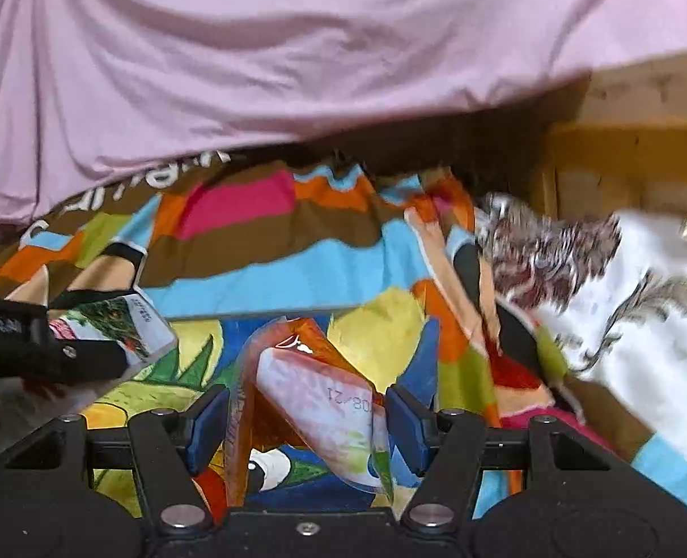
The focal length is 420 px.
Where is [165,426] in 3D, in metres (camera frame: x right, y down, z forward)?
(-0.041, 0.034, 0.088)

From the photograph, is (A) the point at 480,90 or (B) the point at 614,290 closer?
(B) the point at 614,290

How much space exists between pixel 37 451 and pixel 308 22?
0.565 meters

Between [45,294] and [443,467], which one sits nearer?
[443,467]

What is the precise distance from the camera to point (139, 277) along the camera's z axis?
42.8 cm

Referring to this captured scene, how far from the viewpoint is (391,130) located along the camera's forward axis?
23.46 inches

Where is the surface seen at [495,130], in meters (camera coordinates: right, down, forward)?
(0.252, -0.243, 0.634)

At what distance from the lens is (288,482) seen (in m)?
0.217

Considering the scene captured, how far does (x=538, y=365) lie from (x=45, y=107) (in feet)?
3.217

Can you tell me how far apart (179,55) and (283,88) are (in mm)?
216

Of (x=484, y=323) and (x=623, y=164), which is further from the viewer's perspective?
(x=623, y=164)

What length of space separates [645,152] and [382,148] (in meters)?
0.372

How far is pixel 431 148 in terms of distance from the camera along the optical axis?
0.629 meters

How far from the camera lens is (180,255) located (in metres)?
0.443

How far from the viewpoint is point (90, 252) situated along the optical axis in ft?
1.485

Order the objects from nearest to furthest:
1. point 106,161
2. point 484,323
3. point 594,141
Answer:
1. point 484,323
2. point 594,141
3. point 106,161

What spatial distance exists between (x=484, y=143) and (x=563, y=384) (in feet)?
1.843

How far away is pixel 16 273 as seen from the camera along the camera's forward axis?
16.83 inches

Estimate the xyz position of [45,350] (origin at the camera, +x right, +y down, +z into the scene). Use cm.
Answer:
(-9.1, 2.2, 10.5)

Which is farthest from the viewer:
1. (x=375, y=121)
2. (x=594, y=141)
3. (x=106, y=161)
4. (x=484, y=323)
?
(x=106, y=161)

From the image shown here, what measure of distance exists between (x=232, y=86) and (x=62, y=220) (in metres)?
0.318

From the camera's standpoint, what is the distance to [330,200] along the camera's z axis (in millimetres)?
478

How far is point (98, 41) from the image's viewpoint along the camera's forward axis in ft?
2.091
